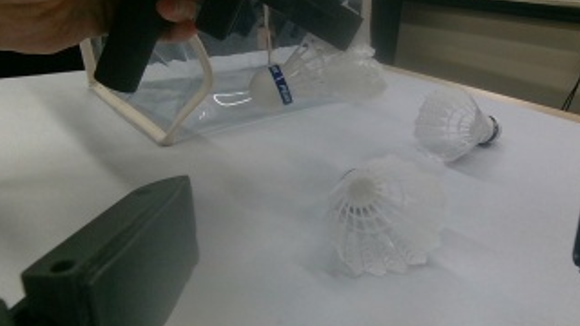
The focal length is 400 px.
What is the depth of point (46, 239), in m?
0.22
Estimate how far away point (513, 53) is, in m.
1.50
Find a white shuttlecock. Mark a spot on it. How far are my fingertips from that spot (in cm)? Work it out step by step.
Where the fingertips would meet: at (380, 185), depth ≈ 11.2 cm
White shuttlecock: at (452, 125), depth ≈ 33.8 cm
Forward = object depth − fingertip depth = 33.8 − 11.2 = 22.6 cm
Right of the fingertips ≈ 7.9 cm
Down from the fingertips ≈ -3.8 cm
Straight-line distance = √(forward² + right² + down²) = √(22.6² + 7.9² + (-3.8)²) = 24.2 cm
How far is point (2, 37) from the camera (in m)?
0.19
